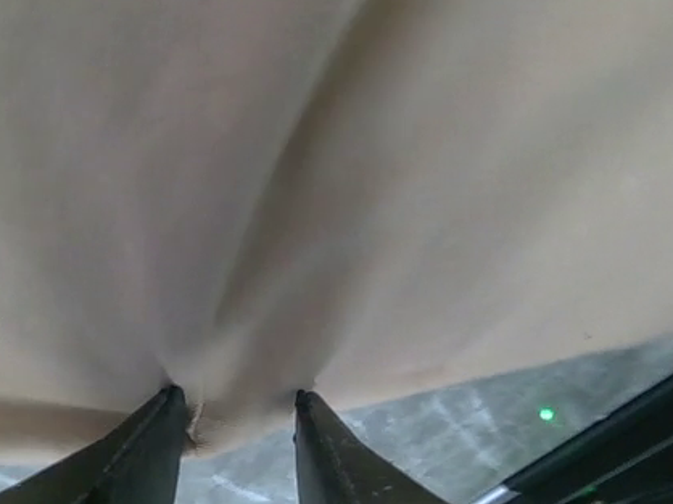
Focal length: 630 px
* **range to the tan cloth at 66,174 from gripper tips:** 7 cm
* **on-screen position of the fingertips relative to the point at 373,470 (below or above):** above
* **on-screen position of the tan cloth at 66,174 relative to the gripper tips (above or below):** above
